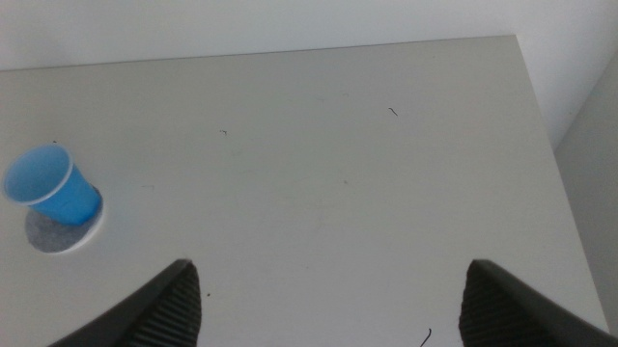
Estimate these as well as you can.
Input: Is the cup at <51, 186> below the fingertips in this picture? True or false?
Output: False
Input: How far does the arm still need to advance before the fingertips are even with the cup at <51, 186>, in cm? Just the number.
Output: 30.6
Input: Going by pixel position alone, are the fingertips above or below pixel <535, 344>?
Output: Above
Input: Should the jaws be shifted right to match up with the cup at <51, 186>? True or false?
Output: False
